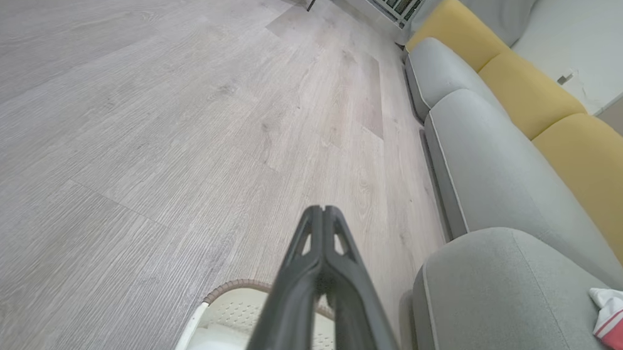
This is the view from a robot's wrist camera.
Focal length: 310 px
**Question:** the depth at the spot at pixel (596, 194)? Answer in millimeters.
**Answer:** 1264 mm.

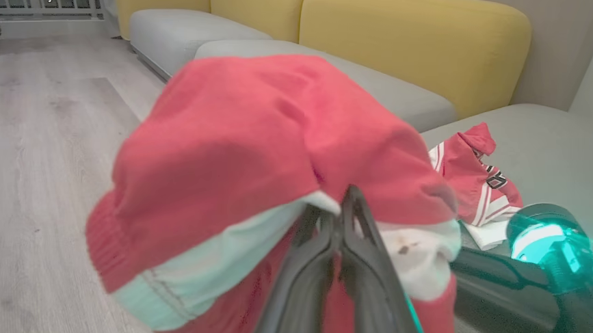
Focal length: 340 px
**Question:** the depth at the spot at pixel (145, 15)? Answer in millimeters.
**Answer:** 2298 mm.

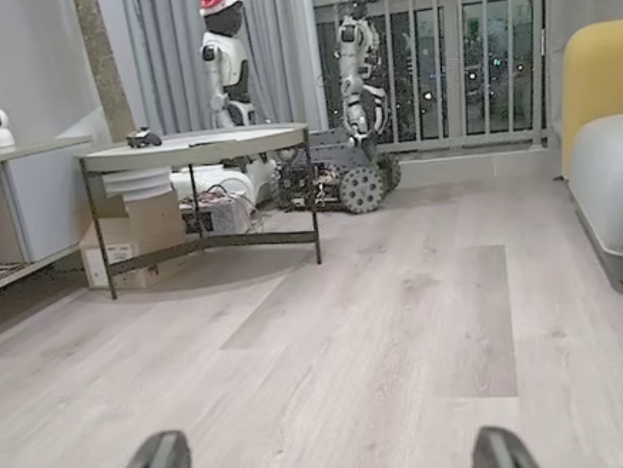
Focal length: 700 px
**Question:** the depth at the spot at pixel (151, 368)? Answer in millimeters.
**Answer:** 1731 mm.

